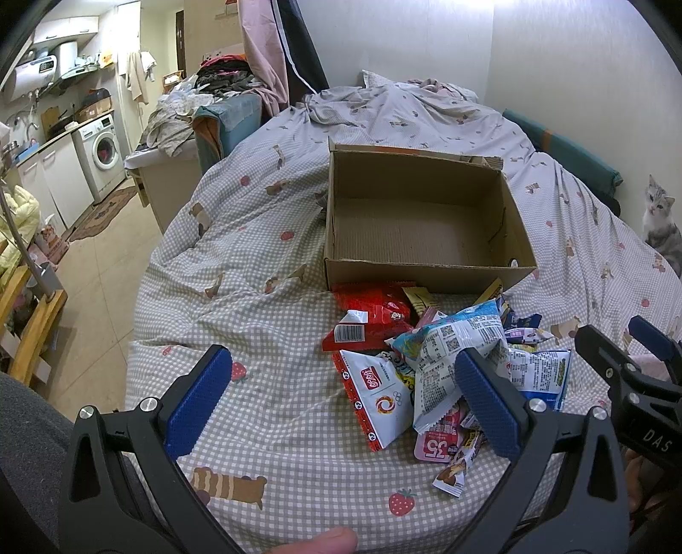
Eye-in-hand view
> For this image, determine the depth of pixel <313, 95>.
The depth is 111.5cm.
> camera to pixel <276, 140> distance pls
It's about 61.3cm away.
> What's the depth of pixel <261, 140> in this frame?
I'd say 58.9cm.
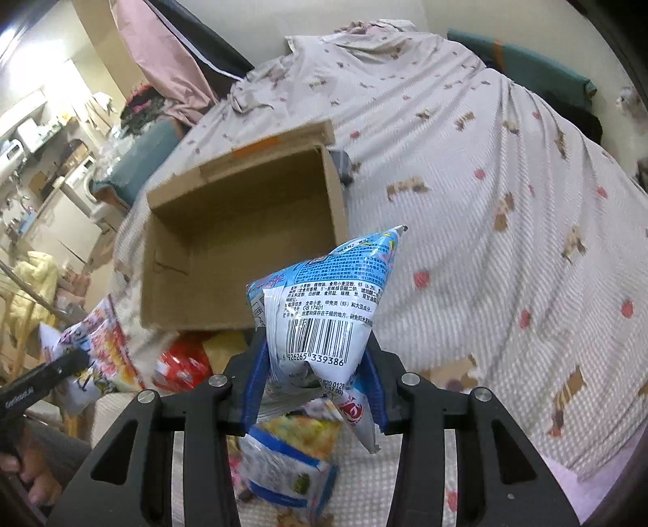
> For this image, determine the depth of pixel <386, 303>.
The depth is 27.9cm.
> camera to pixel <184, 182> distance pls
It's about 40.8cm away.
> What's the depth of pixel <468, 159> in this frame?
I'd say 33.5cm.
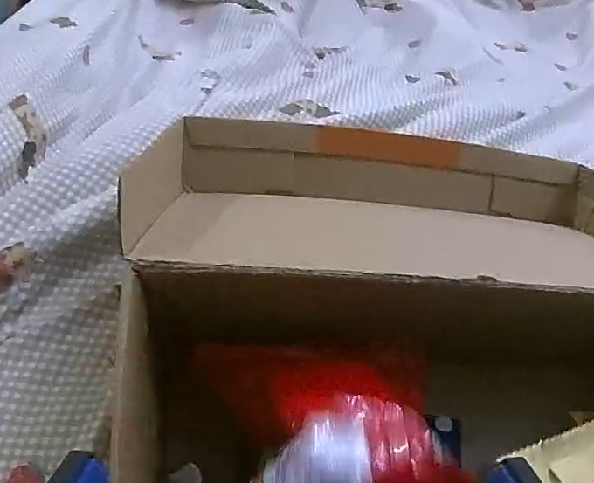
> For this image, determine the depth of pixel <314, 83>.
The depth is 59.8cm.
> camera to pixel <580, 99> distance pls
It's about 65.9cm away.
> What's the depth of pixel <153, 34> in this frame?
I'd say 69.4cm.
